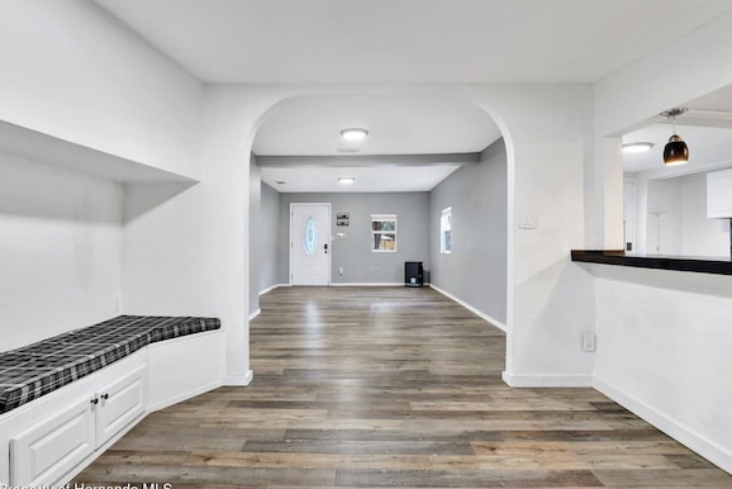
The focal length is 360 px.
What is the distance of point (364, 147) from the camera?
16.0 feet

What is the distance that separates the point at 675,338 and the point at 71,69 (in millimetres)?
3354

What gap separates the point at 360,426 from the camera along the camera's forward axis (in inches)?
84.1

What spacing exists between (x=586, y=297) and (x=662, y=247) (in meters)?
5.46

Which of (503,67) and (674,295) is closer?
(674,295)

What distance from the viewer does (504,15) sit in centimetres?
190

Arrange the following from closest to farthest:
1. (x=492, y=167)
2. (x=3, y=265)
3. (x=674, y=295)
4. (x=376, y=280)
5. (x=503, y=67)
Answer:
(x=3, y=265)
(x=674, y=295)
(x=503, y=67)
(x=492, y=167)
(x=376, y=280)

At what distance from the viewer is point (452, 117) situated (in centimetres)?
370

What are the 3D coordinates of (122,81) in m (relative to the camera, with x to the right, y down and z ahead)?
(-1.32, -0.88, 1.89)

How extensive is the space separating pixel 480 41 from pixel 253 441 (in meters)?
2.60

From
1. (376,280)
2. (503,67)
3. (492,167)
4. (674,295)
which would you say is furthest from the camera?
(376,280)

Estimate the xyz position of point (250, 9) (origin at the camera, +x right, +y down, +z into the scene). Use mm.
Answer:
(-586, -1182, 1792)

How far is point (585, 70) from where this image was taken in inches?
99.6

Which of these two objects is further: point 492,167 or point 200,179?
point 492,167

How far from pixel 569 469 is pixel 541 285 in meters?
1.27

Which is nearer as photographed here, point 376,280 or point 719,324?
point 719,324

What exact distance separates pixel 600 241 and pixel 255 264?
394 centimetres

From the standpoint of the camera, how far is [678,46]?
2.10 metres

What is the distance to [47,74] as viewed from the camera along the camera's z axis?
146 cm

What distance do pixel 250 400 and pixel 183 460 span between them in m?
0.67

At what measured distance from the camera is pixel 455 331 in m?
4.46

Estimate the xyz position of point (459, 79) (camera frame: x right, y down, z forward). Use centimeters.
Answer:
(67, -120, 266)

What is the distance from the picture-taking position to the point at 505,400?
251 centimetres
